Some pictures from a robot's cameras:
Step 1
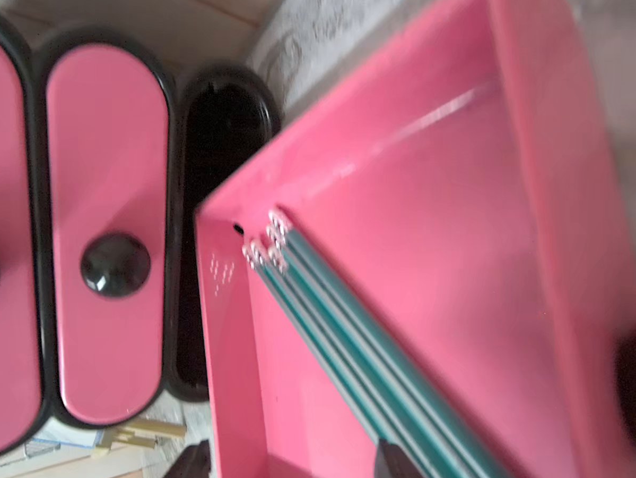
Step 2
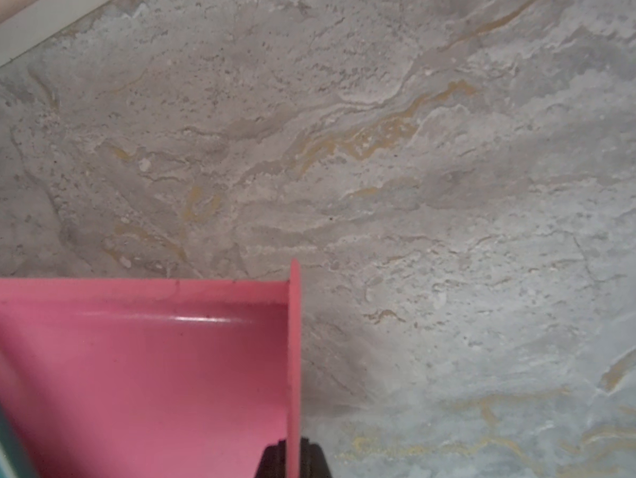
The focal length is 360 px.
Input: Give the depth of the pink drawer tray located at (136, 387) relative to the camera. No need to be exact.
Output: 11 cm
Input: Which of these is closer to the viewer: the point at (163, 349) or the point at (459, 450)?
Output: the point at (163, 349)
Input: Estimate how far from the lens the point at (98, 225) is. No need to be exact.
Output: 16 cm
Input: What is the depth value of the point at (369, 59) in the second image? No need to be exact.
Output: 15 cm
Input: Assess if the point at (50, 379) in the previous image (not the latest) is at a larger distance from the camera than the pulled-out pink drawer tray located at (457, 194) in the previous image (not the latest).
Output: yep
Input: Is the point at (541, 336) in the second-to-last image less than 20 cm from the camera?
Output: yep
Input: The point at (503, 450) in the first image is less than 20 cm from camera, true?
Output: yep
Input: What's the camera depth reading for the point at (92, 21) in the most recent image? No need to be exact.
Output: 16 cm
